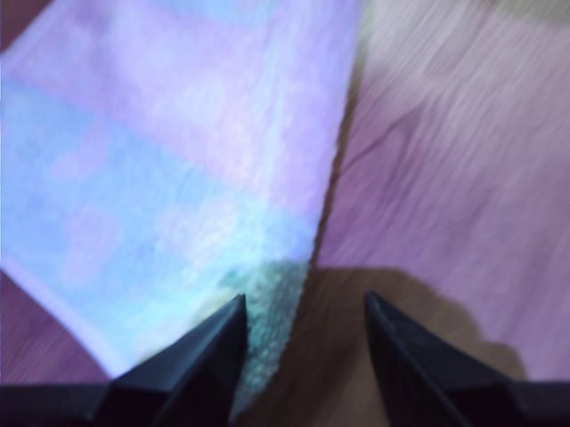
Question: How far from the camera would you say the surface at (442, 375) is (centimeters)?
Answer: 8 centimeters

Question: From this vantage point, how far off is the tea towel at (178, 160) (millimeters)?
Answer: 181 millimeters

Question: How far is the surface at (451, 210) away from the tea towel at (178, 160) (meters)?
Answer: 0.12 meters

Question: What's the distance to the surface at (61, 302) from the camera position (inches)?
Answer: 6 inches

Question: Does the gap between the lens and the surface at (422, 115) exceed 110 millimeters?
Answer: yes

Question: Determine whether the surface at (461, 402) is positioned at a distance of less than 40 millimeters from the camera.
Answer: no

